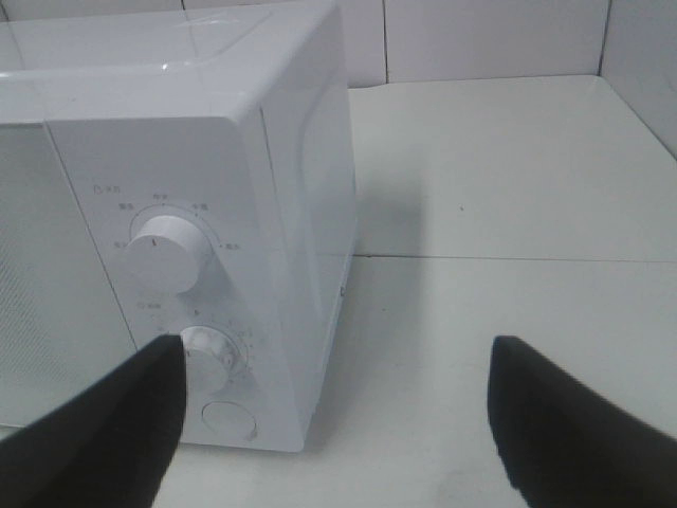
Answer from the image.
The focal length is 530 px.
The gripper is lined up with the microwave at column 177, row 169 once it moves 7 centimeters left and 1 centimeter up.
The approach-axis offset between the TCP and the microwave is 14 centimeters.
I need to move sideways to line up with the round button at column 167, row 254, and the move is 8 centimeters left.
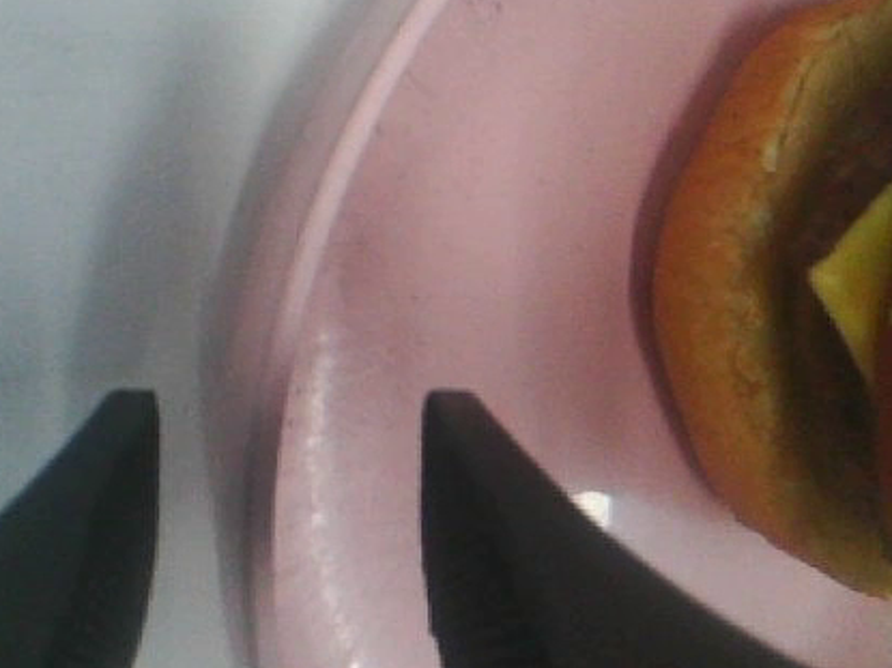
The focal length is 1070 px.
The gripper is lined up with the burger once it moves 7 centimeters right and 1 centimeter up.
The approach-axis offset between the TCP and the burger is 3 centimeters.
